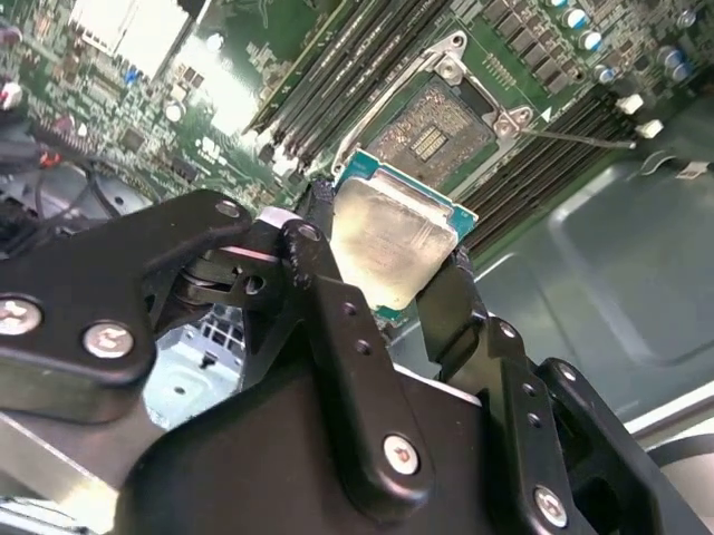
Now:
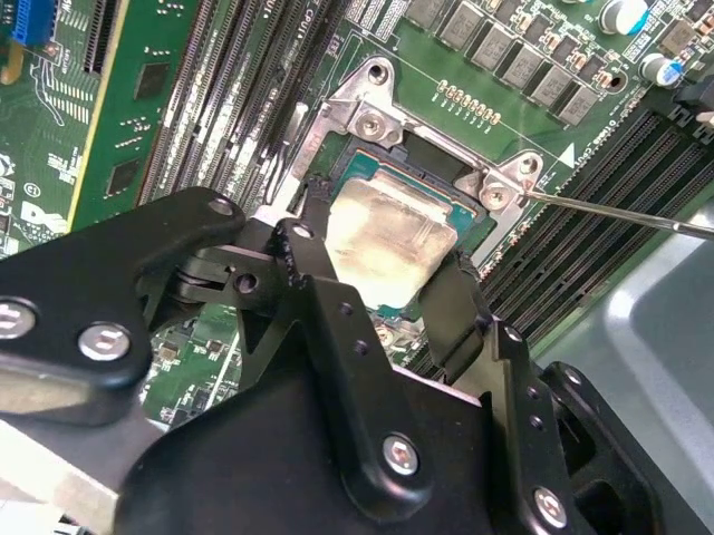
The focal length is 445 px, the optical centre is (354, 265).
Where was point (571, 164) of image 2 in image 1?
[547, 119]
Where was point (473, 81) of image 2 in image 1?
[506, 58]
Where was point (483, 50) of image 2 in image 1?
[516, 41]
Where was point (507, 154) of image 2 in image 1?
[514, 105]
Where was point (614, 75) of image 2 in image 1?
[579, 72]
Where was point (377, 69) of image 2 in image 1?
[457, 39]
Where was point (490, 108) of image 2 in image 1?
[511, 76]
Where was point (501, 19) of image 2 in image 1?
[529, 26]
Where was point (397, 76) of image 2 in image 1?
[467, 45]
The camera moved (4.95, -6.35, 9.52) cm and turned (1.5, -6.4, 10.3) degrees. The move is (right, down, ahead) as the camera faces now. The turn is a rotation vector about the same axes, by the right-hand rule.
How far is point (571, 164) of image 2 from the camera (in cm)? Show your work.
In image 1: (547, 119)
Lens distortion: small
Without the rotation = (547, 119) rotated by (-1.5, 6.4, -10.3) degrees = (577, 86)
Parallax in y = 86 - 164 = -78 px
Pixels from centre = 86 - 265 = -179 px
Depth = (focal length * move down - pixels from centre * move ahead) / parallax = (445 * (-6.35) - (-179) * 9.52) / (-78) = (-2825.75 - (-1704.08)) / (-78) = -1121.67 / (-78) = 14.4 cm
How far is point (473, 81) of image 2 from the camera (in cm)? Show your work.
In image 1: (506, 58)
Lens distortion: small
Without the rotation = (506, 58) rotated by (-1.5, 6.4, -10.3) degrees = (521, 35)
Parallax in x = 521 - 473 = 48 px
Pixels from centre = 521 - 354 = 167 px
Depth = (focal length * move right - pixels from centre * move ahead) / parallax = (445 * 4.95 - 167 * 9.52) / 48 = (2202.75 - 1589.84) / 48 = 612.91 / 48 = 12.8 cm
